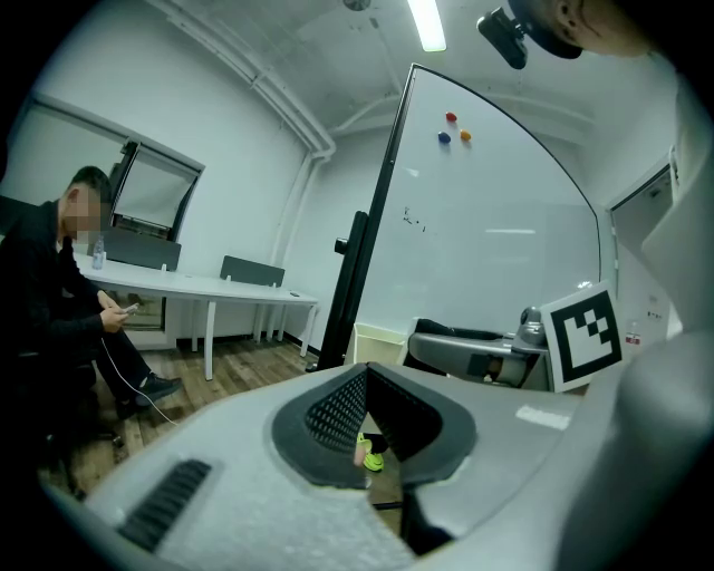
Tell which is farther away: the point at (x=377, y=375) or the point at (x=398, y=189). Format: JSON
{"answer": "point at (x=398, y=189)"}
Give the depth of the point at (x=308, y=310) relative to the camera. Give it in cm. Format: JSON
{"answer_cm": 216.3}
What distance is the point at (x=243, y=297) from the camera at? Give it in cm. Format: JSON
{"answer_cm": 121.0}
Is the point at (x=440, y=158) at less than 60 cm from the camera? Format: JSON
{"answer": true}
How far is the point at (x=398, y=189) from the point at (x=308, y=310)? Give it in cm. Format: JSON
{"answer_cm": 211.0}
